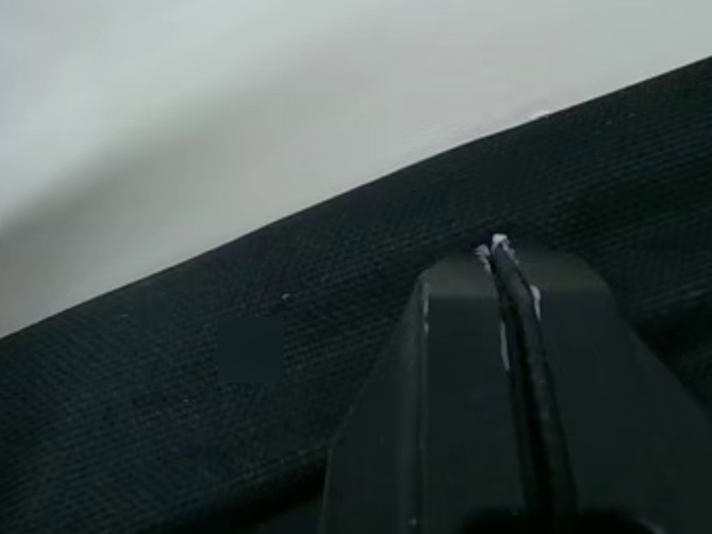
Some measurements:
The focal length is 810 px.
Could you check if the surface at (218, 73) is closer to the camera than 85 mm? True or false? False
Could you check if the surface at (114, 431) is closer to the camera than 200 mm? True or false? True
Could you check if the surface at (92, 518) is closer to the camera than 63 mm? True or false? False
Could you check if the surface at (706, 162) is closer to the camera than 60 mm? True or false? False
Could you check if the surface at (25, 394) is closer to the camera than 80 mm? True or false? False
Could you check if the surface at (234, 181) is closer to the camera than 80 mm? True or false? False
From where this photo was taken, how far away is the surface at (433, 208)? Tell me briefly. I'd estimate 110 mm.
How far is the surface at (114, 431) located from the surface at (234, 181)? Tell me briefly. Somewhere around 48 mm.
